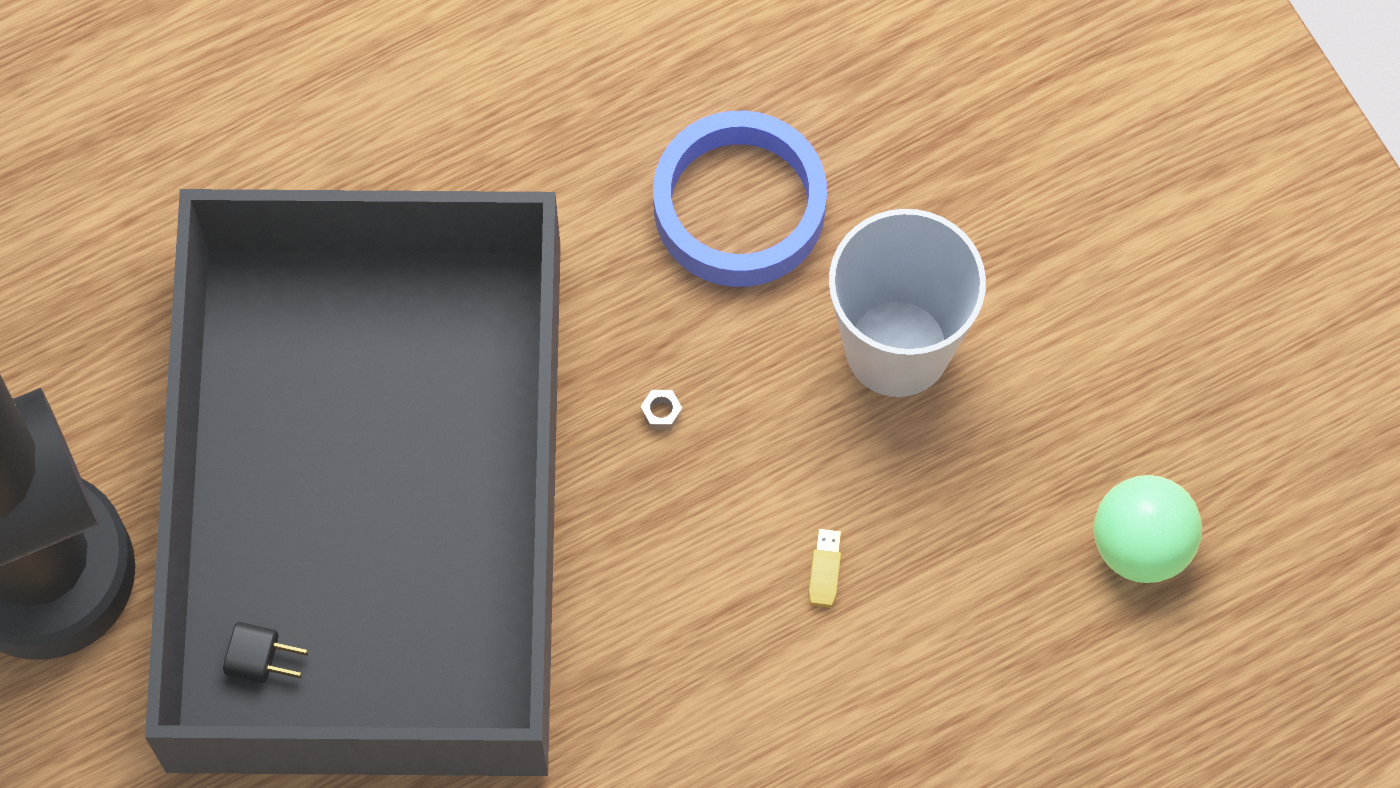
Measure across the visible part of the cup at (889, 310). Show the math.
Actual span ≈ 9.9 cm
Edges: (853, 371), (945, 219)
Span in the image = √((945 − 853)² + (371 − 219)²) = 178 px
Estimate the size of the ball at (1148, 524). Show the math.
Actual span ≈ 5.6 cm
Edges: (1148, 475), (1148, 582)
Span in the image = 582 − 475 = 107 px
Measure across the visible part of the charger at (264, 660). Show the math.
Actual span ≈ 2.9 cm
Edges: (260, 682), (272, 629)
Span in the image = √((272 − 260)² + (682 − 629)²) = 54 px
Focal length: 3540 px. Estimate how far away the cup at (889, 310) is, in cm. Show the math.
Depth = focal length × actual span ÷ span in the image = 3540 × 9.9 ÷ 178 = 196.9 cm
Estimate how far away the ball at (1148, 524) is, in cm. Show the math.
Depth = focal length × actual span ÷ span in the image = 3540 × 5.6 ÷ 107 = 185.3 cm
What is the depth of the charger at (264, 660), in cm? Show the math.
Depth = focal length × actual span ÷ span in the image = 3540 × 2.9 ÷ 54 = 190.1 cm
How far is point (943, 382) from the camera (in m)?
1.925
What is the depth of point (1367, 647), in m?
1.874
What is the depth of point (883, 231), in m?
1.864
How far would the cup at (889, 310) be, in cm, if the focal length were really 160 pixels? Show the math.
Depth = focal length × actual span ÷ span in the image = 160 × 9.9 ÷ 178 = 8.9 cm
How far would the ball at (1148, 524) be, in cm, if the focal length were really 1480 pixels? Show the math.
Depth = focal length × actual span ÷ span in the image = 1480 × 5.6 ÷ 107 = 77.5 cm
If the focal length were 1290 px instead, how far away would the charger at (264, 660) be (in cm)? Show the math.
Depth = focal length × actual span ÷ span in the image = 1290 × 2.9 ÷ 54 = 69.3 cm
